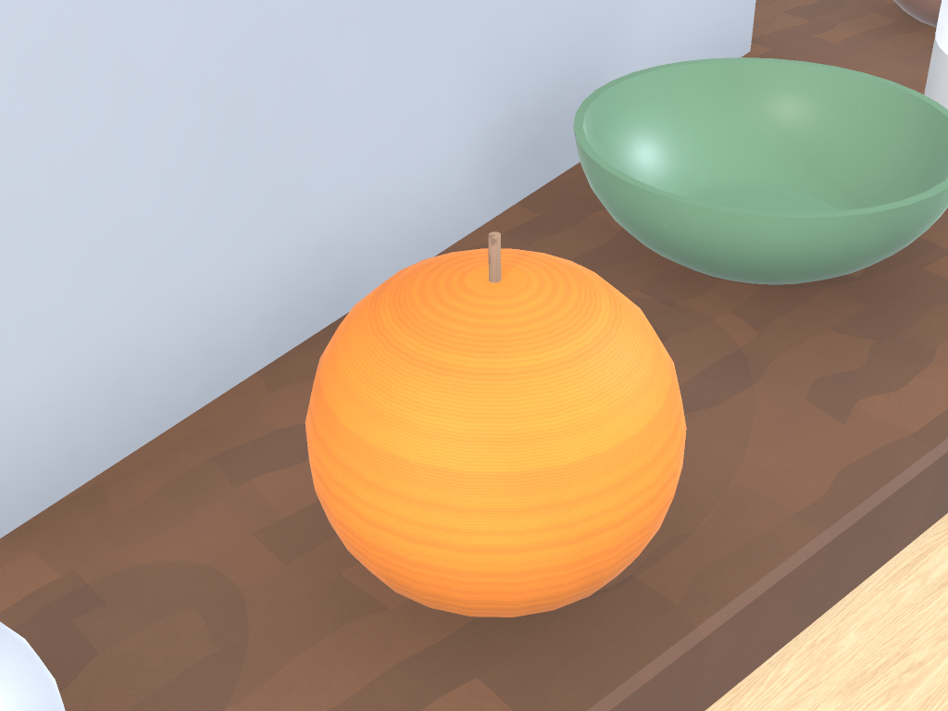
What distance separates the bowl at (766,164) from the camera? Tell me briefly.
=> Roughly 45.7 cm from the viewpoint.
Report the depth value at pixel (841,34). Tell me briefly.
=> That's 59.3 cm.
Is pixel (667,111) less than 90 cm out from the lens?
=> Yes.
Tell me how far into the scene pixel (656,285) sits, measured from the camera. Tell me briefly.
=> Maybe 40.6 cm.
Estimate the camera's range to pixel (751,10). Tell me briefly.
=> 56.3 cm, roughly.
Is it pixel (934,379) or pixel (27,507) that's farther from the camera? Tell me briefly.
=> Pixel (934,379) is further away.
